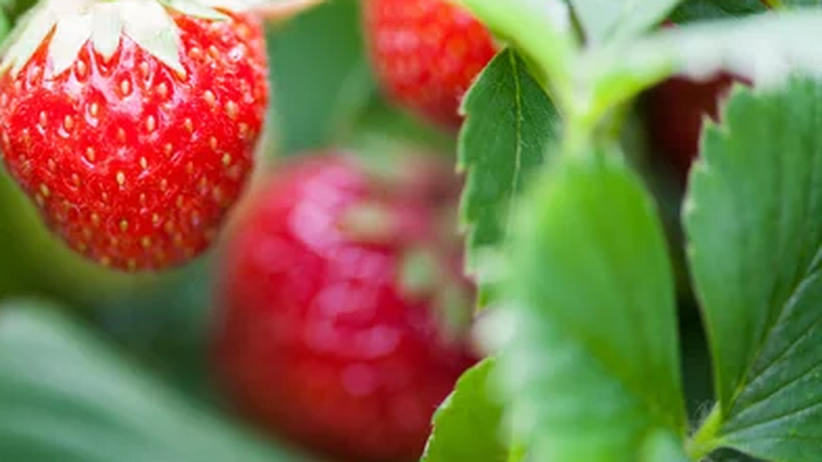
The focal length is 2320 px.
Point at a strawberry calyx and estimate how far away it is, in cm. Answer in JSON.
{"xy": [111, 21], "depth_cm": 22.7}
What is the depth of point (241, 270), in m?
0.328
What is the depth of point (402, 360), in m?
0.305
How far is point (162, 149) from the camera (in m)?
0.229
